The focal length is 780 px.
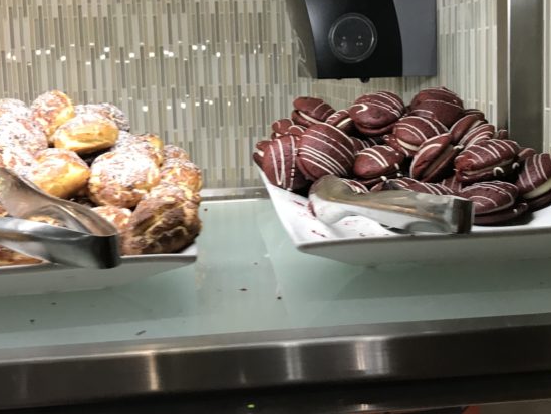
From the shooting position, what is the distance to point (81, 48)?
7.42ft

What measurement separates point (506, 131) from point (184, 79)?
4.66ft

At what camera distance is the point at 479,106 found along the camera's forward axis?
56.8 inches

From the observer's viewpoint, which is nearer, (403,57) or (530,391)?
(530,391)

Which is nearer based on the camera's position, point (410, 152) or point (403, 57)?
point (410, 152)

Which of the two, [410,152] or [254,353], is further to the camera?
[410,152]

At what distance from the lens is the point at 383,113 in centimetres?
99

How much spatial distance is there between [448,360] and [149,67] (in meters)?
1.86

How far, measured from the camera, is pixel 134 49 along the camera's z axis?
2.26 m

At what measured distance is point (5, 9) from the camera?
2.25 m

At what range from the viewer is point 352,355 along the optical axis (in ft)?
1.82

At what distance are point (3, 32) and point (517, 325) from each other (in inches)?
80.2

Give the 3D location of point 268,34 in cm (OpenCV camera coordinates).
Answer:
(-2, -51, 229)

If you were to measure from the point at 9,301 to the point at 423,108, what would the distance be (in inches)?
22.4

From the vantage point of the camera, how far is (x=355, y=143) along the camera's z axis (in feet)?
3.08

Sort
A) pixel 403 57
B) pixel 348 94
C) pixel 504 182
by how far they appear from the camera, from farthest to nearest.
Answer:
pixel 348 94
pixel 403 57
pixel 504 182

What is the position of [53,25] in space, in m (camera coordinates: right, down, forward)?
(-0.64, -0.52, 2.25)

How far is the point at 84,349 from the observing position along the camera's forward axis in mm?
556

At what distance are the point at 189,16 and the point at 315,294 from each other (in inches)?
68.4

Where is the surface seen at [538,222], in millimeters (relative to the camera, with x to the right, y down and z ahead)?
(250, 15, 735)

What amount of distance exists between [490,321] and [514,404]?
0.21 feet

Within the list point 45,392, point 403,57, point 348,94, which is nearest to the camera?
point 45,392

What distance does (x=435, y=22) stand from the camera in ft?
5.39
